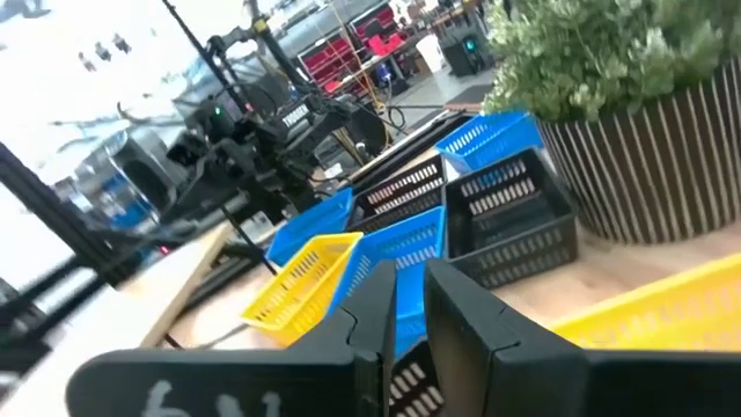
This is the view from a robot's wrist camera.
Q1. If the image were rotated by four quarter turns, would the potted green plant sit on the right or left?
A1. right

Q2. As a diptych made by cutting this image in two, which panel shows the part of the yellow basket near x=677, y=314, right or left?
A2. right

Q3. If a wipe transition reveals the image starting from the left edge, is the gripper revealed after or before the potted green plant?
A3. before

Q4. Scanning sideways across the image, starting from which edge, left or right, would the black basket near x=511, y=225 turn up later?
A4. left

